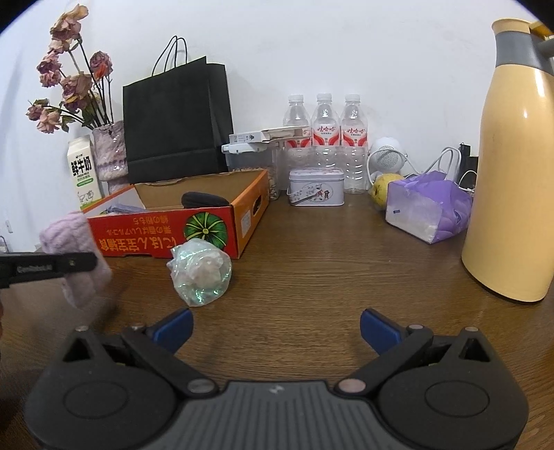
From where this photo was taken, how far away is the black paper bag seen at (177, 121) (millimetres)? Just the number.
472
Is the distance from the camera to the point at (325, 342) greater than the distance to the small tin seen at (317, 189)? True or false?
false
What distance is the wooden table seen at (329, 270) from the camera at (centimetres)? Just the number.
28.6
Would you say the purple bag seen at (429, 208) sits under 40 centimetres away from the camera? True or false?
true
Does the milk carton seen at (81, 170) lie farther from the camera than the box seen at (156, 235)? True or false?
true
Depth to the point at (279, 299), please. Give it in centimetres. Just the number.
24.9
